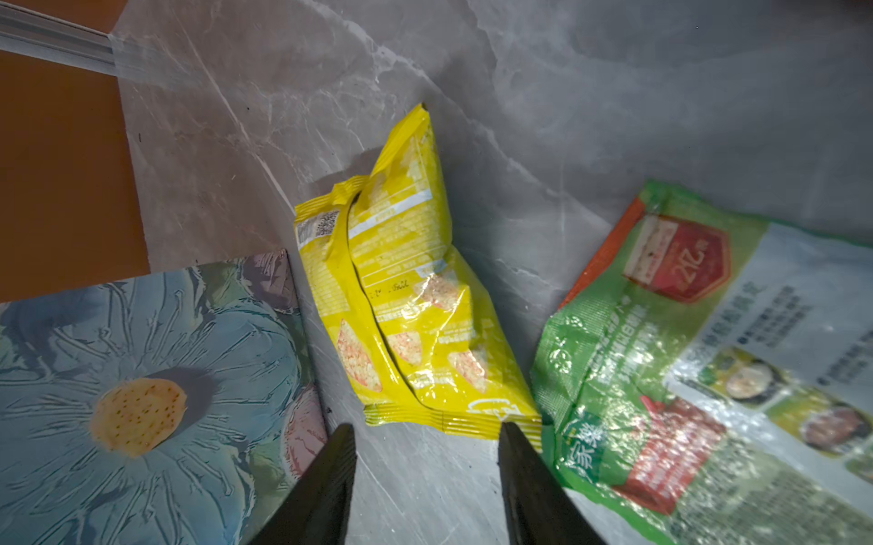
Query: If I poke the green packet at column 701, row 375 on its right side, will it slide toward the centre of the photo?
a. yes b. no
Result: a. yes
Query: To drag a cursor across this photo from the yellow snack packet at column 404, row 305 to the green packet at column 701, row 375, which way would you move the mouse, right or left?
a. right b. left
Result: a. right
